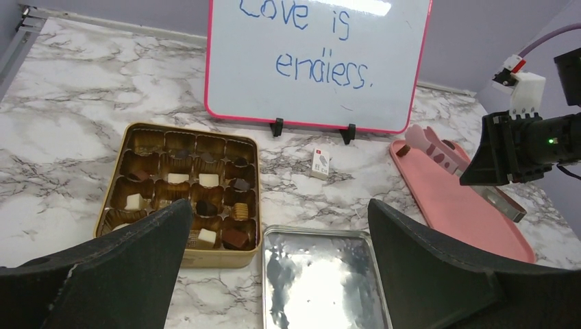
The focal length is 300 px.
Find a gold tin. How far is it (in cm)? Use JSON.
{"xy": [162, 150], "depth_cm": 41.8}
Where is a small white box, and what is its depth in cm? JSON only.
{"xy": [321, 157], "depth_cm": 53.3}
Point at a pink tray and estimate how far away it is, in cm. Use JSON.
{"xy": [460, 215], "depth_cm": 58.4}
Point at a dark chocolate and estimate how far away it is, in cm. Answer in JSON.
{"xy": [140, 175], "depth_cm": 38.7}
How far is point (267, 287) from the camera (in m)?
0.39
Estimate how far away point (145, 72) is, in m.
0.54
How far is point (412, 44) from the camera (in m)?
0.59
